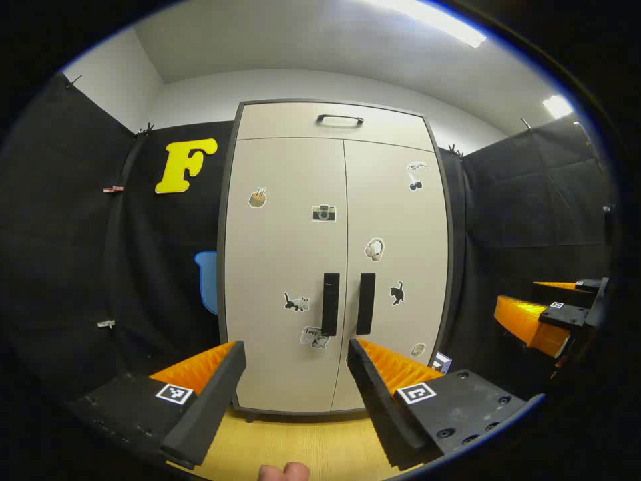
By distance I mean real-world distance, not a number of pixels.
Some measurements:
Can you estimate how far the spot at (356, 159) is from the spot at (180, 299)?
=> Going straight from the spot at (180, 299) to the spot at (356, 159) covers 92.3 centimeters.
i need the depth for the spot at (280, 284)
=> The distance from the camera to the spot at (280, 284) is 43.0 centimeters.
Now determine: the spot at (342, 261) or the spot at (320, 96), which is farther from the camera?
=> Of the spot at (342, 261) and the spot at (320, 96), the one farther from the camera is the spot at (320, 96).
Is the spot at (294, 360) nearer than 70 centimeters to the camera or not? Answer yes or no.
=> yes
Compute the norm of the vector from the spot at (342, 261) to the spot at (294, 360).
=> The distance separating the spot at (342, 261) and the spot at (294, 360) is roughly 28.5 centimeters.
